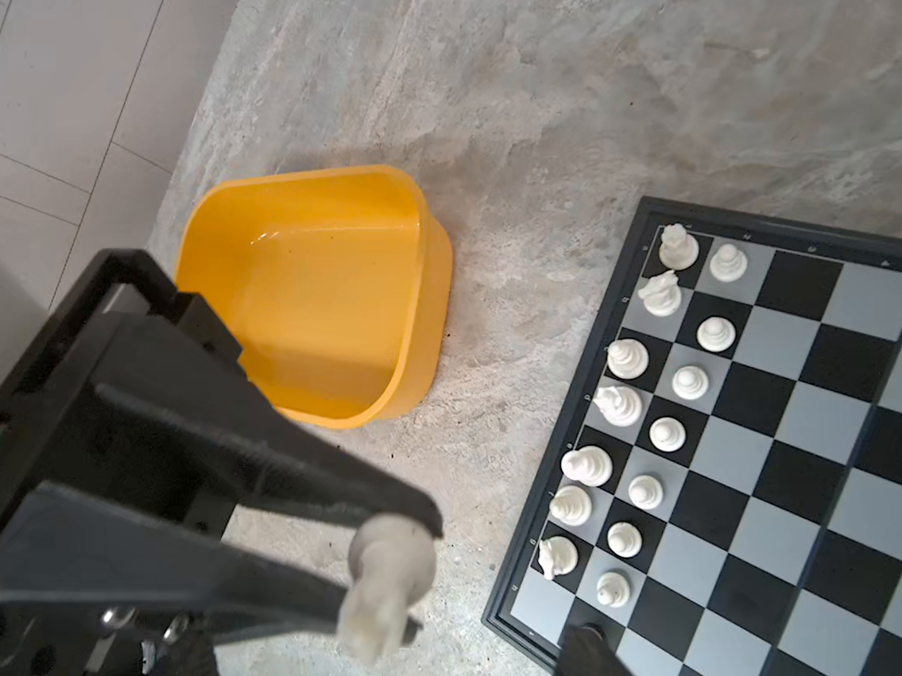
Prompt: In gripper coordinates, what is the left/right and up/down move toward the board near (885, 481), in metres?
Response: The gripper should go 0.219 m right and 0.061 m down.

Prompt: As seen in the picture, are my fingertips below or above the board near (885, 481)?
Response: The fingertips appear below the board near (885, 481) in the picture.

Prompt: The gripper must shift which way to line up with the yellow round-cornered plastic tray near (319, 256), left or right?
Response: For the yellow round-cornered plastic tray, it's left.

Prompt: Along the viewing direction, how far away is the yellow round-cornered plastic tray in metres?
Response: Around 0.459 m.

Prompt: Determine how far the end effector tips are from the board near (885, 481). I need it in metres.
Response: 0.257 m away.

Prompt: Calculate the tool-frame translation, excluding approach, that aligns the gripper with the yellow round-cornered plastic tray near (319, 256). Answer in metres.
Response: Go 0.051 m left and 0.049 m down.

